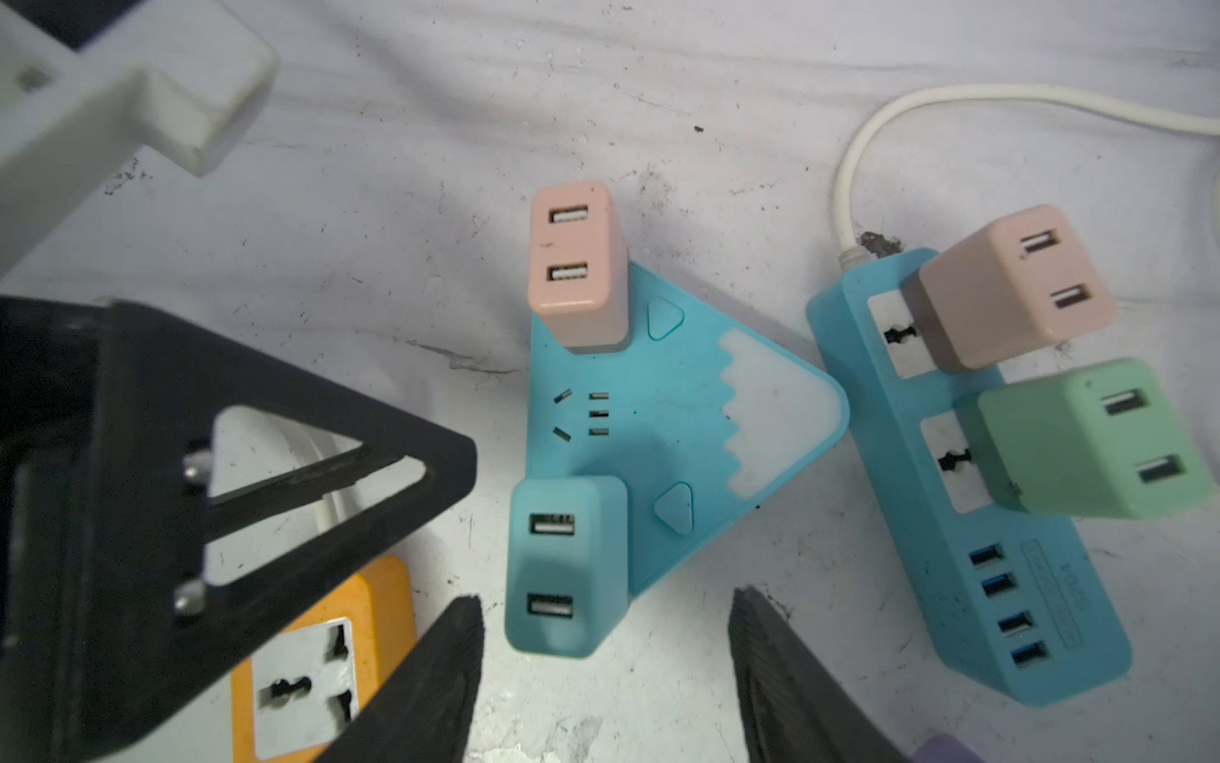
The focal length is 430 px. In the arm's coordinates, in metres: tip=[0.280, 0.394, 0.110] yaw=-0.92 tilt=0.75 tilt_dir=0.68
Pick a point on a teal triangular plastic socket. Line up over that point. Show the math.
Teal triangular plastic socket: at (659, 424)
Where the gripper would land: (599, 602)
Error right in the picture ≈ 0.021 m
Error up in the picture ≈ 0.047 m
Picture right, in the arm's axes = (cos(yaw), sin(yaw)) = (cos(-0.92), sin(-0.92)) = (0.606, -0.796)
Picture up, in the arm's axes = (-sin(yaw), cos(yaw)) = (0.796, 0.606)
Move = error right × picture right + error up × picture up = 0.021 × (0.606, -0.796) + 0.047 × (0.796, 0.606) = (0.050, 0.012) m
Target = tip + move = (0.280, 0.394) + (0.050, 0.012) = (0.330, 0.406) m
Distance to move = √(0.050² + 0.012²) = 0.051 m
Lined up before moving (within 0.02 m)? 0.051 ≥ 0.02, so no
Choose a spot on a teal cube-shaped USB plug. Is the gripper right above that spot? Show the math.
Teal cube-shaped USB plug: at (567, 567)
Where the gripper would land: (599, 602)
Error right in the picture ≈ -0.008 m
Error up in the picture ≈ 0.007 m
Picture right, in the arm's axes = (cos(yaw), sin(yaw)) = (cos(-0.92), sin(-0.92)) = (0.606, -0.796)
Picture up, in the arm's axes = (-sin(yaw), cos(yaw)) = (0.796, 0.606)
Move = error right × picture right + error up × picture up = -0.008 × (0.606, -0.796) + 0.007 × (0.796, 0.606) = (0.001, 0.011) m
Target = tip + move = (0.280, 0.394) + (0.001, 0.011) = (0.281, 0.405) m
Distance to move = √(0.001² + 0.011²) = 0.011 m
Lined up (within 0.02 m)? 0.011 < 0.02, so yes
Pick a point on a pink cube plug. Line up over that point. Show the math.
Pink cube plug: at (576, 265)
Where the gripper would land: (599, 602)
Error right in the picture ≈ -0.007 m
Error up in the picture ≈ 0.085 m
Picture right, in the arm's axes = (cos(yaw), sin(yaw)) = (cos(-0.92), sin(-0.92)) = (0.606, -0.796)
Picture up, in the arm's axes = (-sin(yaw), cos(yaw)) = (0.796, 0.606)
Move = error right × picture right + error up × picture up = -0.007 × (0.606, -0.796) + 0.085 × (0.796, 0.606) = (0.063, 0.057) m
Target = tip + move = (0.280, 0.394) + (0.063, 0.057) = (0.343, 0.451) m
Distance to move = √(0.063² + 0.057²) = 0.085 m
Lined up before moving (within 0.02 m)? 0.085 ≥ 0.02, so no
